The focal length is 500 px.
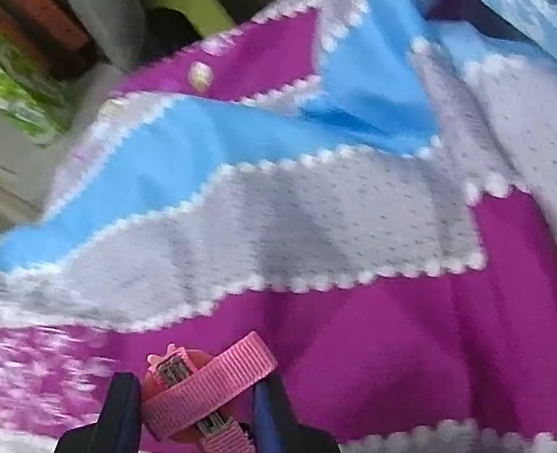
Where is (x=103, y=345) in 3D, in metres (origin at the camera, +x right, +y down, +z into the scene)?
(-0.081, 0.056, 0.221)

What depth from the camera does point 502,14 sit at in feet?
0.422

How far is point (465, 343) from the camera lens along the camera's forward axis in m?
0.153

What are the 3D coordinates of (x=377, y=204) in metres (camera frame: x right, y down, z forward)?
(0.039, -0.009, 0.195)

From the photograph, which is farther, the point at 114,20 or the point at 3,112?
the point at 3,112

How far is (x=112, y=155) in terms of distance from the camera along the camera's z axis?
11.00 inches

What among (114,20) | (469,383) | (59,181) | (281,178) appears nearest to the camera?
(469,383)

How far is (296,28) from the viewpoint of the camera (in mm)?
267

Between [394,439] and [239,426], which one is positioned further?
[394,439]

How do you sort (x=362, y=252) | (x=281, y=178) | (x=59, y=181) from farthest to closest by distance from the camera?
(x=59, y=181) > (x=281, y=178) > (x=362, y=252)

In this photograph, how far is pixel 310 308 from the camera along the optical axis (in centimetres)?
18.5

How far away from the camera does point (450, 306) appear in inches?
6.47

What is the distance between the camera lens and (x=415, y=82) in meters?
0.193

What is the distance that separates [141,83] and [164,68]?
18mm

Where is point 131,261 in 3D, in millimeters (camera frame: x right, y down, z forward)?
(-72, 17, 237)

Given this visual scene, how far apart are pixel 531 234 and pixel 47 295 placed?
242 millimetres

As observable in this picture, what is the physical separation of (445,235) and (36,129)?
1444 millimetres

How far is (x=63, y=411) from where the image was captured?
215mm

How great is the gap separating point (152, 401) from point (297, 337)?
0.077m

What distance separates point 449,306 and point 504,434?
0.050 metres

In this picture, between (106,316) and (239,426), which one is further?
(106,316)

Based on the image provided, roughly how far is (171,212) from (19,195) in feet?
2.749

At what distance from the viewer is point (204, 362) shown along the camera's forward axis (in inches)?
4.62
